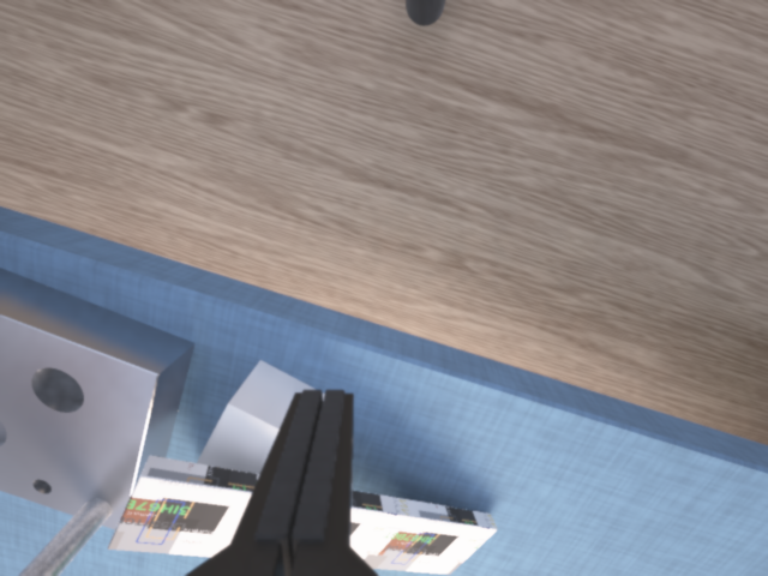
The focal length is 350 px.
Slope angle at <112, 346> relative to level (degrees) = 90
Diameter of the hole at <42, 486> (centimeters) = 1.0
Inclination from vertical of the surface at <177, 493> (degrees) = 72
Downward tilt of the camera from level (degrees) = 70
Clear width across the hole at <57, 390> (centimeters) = 2.4
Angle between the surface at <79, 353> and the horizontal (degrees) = 1
